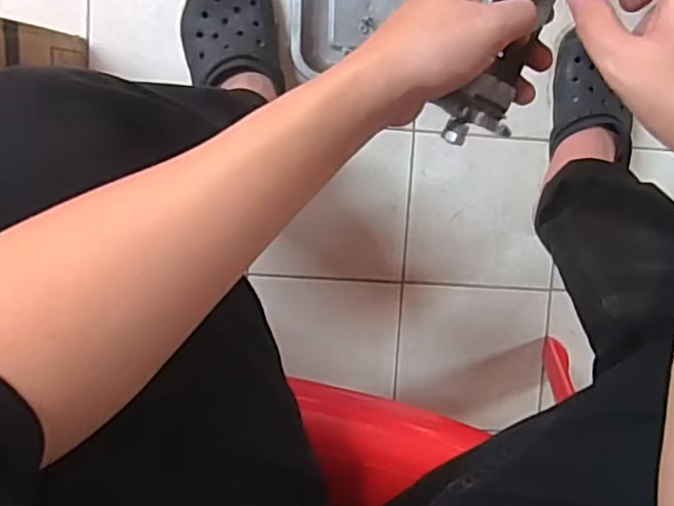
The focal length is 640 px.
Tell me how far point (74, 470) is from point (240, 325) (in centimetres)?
11.5

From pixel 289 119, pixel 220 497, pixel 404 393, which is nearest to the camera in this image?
pixel 289 119

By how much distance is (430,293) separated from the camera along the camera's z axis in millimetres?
862

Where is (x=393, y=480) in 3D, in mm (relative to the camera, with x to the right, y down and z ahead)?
(46, 162, 490)

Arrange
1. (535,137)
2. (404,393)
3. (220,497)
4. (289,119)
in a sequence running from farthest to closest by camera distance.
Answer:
(404,393) → (535,137) → (220,497) → (289,119)

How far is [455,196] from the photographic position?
826mm

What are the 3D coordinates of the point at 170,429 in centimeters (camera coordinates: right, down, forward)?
(-7.9, 8.5, 35.4)

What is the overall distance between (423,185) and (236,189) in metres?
0.563

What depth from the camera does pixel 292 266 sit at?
0.830 meters

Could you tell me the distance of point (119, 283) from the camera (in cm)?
27.2

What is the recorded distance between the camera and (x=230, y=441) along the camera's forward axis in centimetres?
38.4

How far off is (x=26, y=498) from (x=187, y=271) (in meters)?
0.099

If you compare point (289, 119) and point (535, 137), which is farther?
point (535, 137)

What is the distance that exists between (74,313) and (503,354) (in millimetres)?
700

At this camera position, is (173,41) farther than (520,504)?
Yes

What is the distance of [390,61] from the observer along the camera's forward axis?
0.297 metres

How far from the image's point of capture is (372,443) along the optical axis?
49.1 cm

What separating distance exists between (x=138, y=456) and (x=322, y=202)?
513mm

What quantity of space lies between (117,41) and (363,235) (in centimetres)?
39.1

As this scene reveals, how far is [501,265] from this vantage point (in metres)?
0.844

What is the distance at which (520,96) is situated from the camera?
14.09 inches

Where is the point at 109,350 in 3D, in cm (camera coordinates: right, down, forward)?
(-8.7, 3.6, 27.9)

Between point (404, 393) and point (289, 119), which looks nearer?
point (289, 119)
